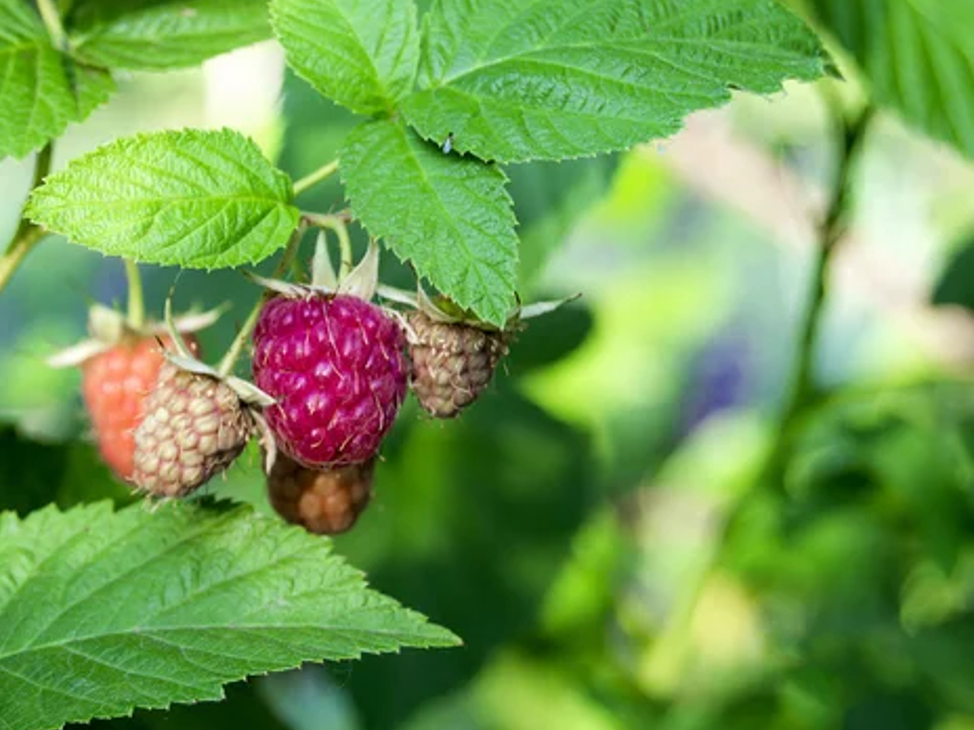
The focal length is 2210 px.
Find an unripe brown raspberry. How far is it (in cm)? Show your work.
Pixel: (187, 433)
Edge pixels: (152, 494), (221, 380)
Size in pixels = sqrt((221 - 152)**2 + (494 - 380)**2) = 133 px
True size ~ 1.6 cm
Distance = focal length * true size / size in pixels = 2210 * 1.6 / 133 = 26.6 cm
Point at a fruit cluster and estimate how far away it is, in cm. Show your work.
Pixel: (290, 391)
Edge pixels: (93, 420), (504, 353)
Size in pixels = sqrt((504 - 93)**2 + (420 - 353)**2) = 416 px
True size ~ 5.1 cm
Distance = focal length * true size / size in pixels = 2210 * 5.1 / 416 = 27.1 cm
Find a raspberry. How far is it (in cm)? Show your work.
Pixel: (328, 376)
Edge pixels: (313, 292), (347, 464)
Size in pixels = sqrt((347 - 313)**2 + (464 - 292)**2) = 175 px
True size ~ 2.1 cm
Distance = focal length * true size / size in pixels = 2210 * 2.1 / 175 = 26.5 cm
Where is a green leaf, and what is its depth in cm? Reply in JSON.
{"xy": [135, 613], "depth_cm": 26.6}
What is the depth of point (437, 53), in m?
0.273
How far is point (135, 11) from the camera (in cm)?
31.0
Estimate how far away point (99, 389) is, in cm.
30.7
